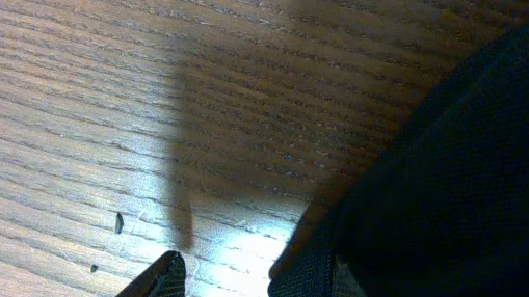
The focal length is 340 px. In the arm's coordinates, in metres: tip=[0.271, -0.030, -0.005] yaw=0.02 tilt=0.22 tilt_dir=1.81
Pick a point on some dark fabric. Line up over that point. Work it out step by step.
Dark fabric: pixel (451, 230)
Going straight down, the gripper lands at: (248, 252)
Offset right in the picture ≈ 0.056 m
Offset up in the picture ≈ 0.012 m
Picture right, in the arm's axes = (cos(yaw), sin(yaw)) = (cos(0.02), sin(0.02)) = (1.000, 0.020)
Picture up, in the arm's axes = (-sin(yaw), cos(yaw)) = (-0.020, 1.000)
Move = offset right × picture right + offset up × picture up = 0.056 × (1.000, 0.020) + 0.012 × (-0.020, 1.000) = (0.056, 0.013) m
New position = tip + move = (0.271, -0.030) + (0.056, 0.013) = (0.327, -0.017) m
Distance to move = √(0.056² + 0.013²) = 0.057 m
Lined up to begin with (within 0.02 m)? 0.057 ≥ 0.02, so no
